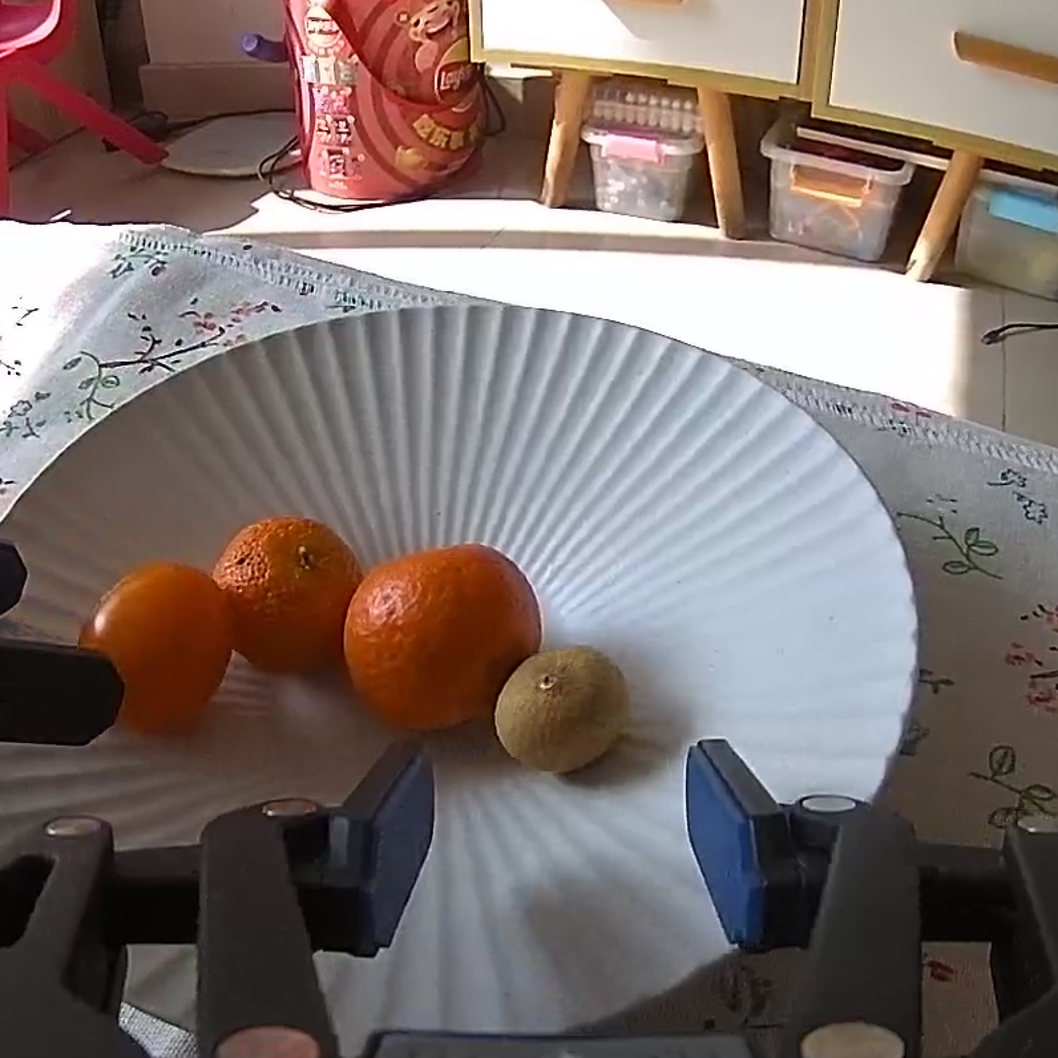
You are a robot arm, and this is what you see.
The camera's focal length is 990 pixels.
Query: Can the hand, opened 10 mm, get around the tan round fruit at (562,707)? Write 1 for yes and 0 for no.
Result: 0
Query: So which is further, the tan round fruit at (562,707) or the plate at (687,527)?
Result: the plate
